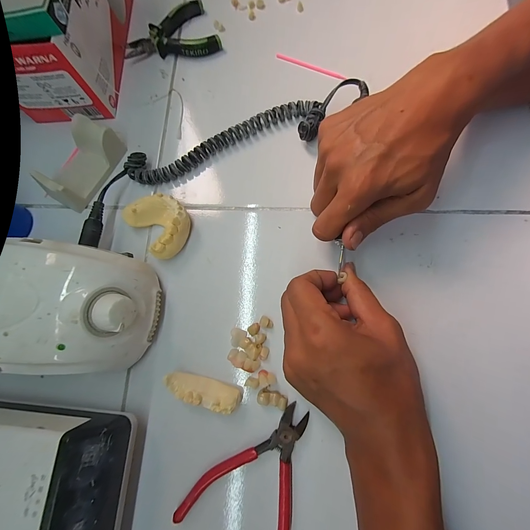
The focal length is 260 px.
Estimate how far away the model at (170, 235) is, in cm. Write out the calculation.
Opposite edges: (136, 200), (179, 252)
Physical size ~ 6.9 cm
Apparent size = sqrt((179 - 136)**2 + (252 - 200)**2) = 67 px
Depth = focal length * physical size / apparent size = 260 * 6.9 / 67 = 26.8 cm
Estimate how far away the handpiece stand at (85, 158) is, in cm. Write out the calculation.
Opposite edges: (107, 126), (52, 198)
Physical size ~ 9.8 cm
Apparent size = sqrt((107 - 52)**2 + (198 - 126)**2) = 91 px
Depth = focal length * physical size / apparent size = 260 * 9.8 / 91 = 28.0 cm
